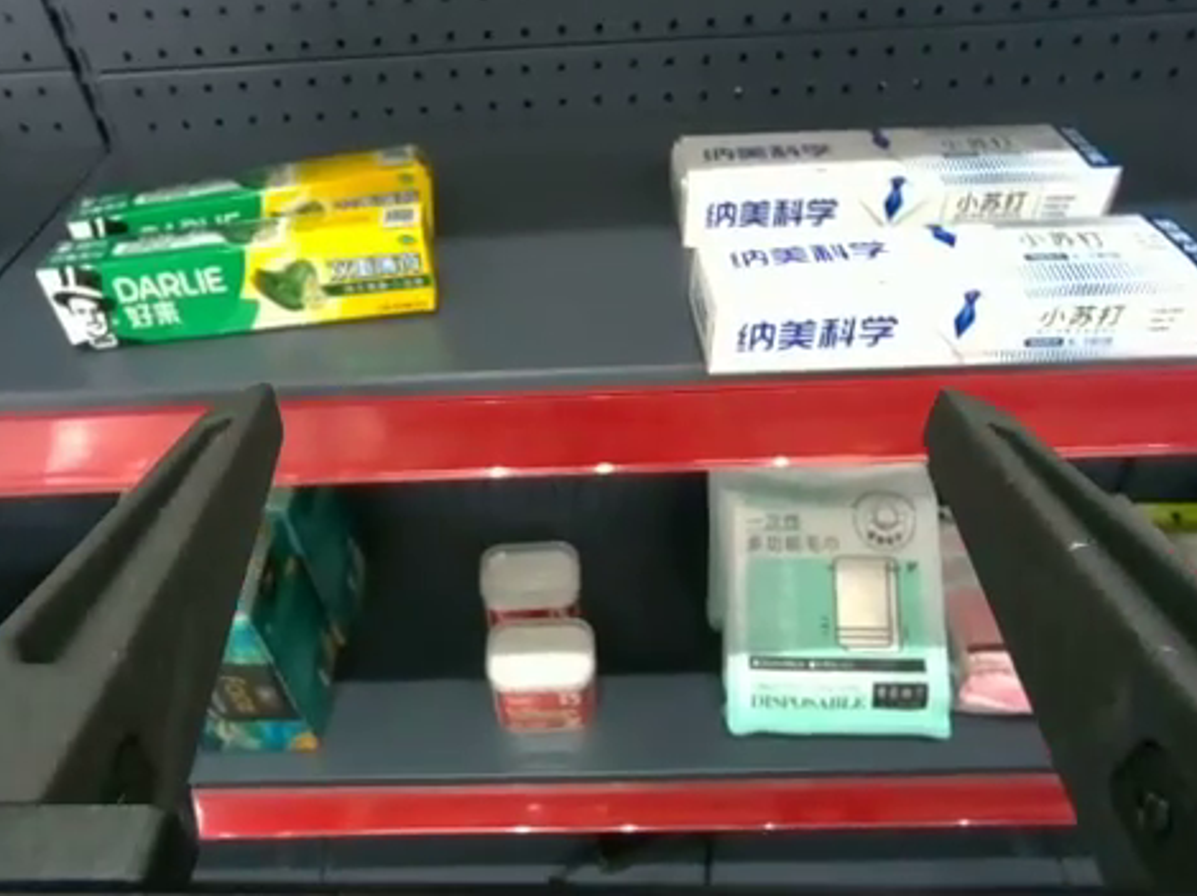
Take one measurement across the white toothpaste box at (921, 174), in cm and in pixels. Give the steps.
Physical size ≈ 21.8 cm
Opposite edges: (676, 193), (1111, 161)
Size in the image = √((1111 − 676)² + (193 − 161)²) = 436 px
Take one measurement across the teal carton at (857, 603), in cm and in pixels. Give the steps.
Physical size ≈ 17.5 cm
Opposite edges: (723, 609), (942, 600)
Size in the image = √((942 − 723)² + (609 − 600)²) = 219 px
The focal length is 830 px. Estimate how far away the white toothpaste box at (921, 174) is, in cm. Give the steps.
Distance from the camera = focal length × physical size / size in the image = 830 × 21.8 / 436 = 41.5 cm
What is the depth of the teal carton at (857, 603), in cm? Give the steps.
Distance from the camera = focal length × physical size / size in the image = 830 × 17.5 / 219 = 66.3 cm
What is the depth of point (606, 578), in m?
0.780
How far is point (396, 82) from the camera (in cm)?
58.3
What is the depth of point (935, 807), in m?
0.649
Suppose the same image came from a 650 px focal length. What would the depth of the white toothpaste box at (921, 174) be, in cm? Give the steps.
Distance from the camera = focal length × physical size / size in the image = 650 × 21.8 / 436 = 32.5 cm
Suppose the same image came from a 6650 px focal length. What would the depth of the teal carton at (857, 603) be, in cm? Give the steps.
Distance from the camera = focal length × physical size / size in the image = 6650 × 17.5 / 219 = 531.4 cm
